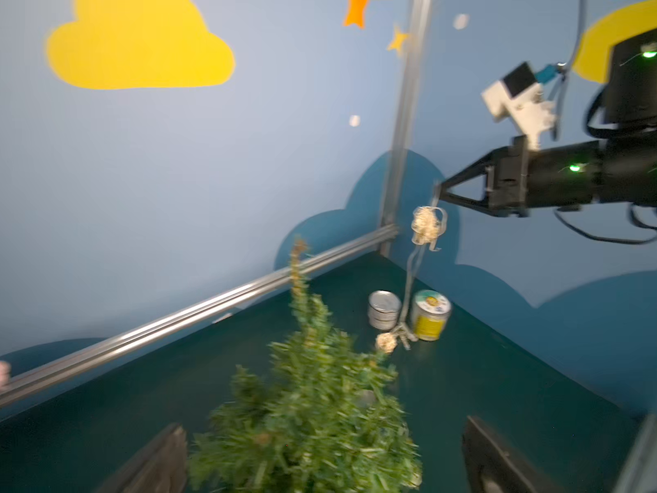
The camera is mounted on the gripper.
Looking through the camera, the point at (x=514, y=299) is about 0.683 m away.
Measured in 3D, the distance from the point at (x=131, y=192) to the point at (x=149, y=470) is 0.529 m.
The distance between the lens and the point at (x=241, y=344) is 0.613 m.
The distance between the lens and the point at (x=641, y=102) is 0.229 m.
The straight-line distance between the point at (x=641, y=102) and the point at (x=347, y=28) is 0.528 m.
